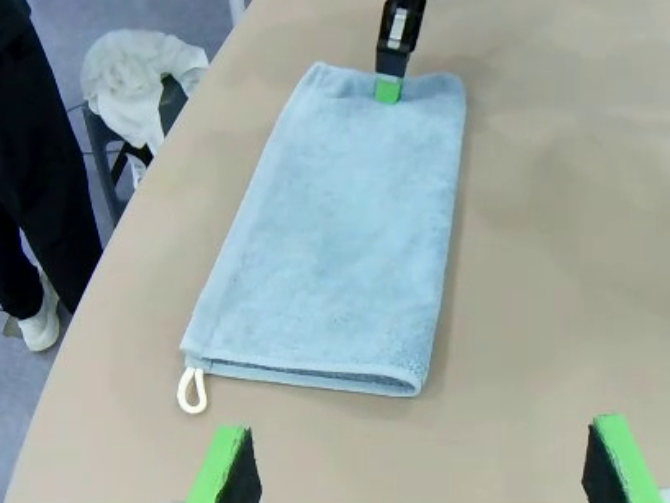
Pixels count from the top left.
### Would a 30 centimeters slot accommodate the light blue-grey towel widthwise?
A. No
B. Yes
B

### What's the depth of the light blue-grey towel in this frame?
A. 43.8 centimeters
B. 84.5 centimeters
A

